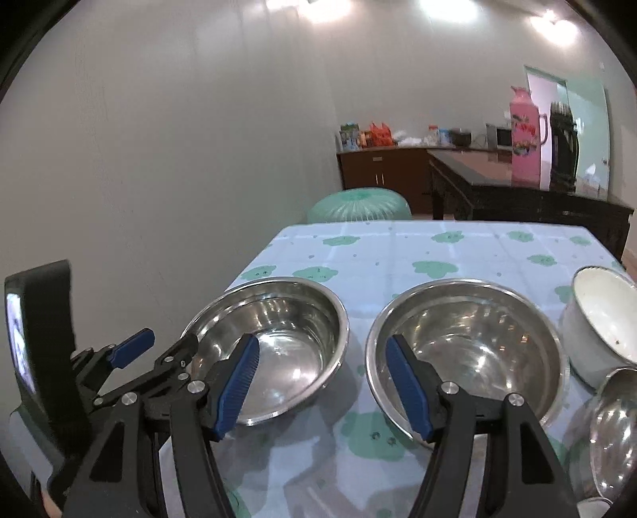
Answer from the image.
measured depth of the spot at pixel [253, 166]: 92.6 centimetres
nearer the camera, the spot at pixel [254, 169] or the spot at pixel [279, 251]: the spot at pixel [279, 251]
range to the spot at pixel [196, 139]: 60.9 centimetres
depth reading for the spot at pixel [401, 246]: 41.0 centimetres
point-to-point distance the spot at pixel [401, 246]–the spot at pixel [253, 166]: 77.7 centimetres
